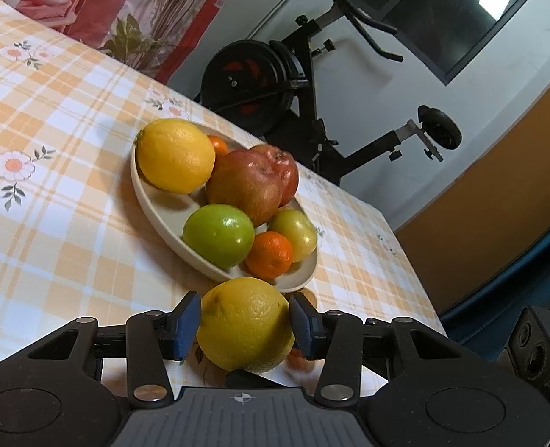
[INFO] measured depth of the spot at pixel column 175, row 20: 0.716 m.
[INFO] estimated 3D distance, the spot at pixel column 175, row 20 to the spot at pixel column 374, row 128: 1.017 m.
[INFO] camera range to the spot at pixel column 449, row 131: 0.973 m.
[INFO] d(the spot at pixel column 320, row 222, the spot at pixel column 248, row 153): 0.204 m.
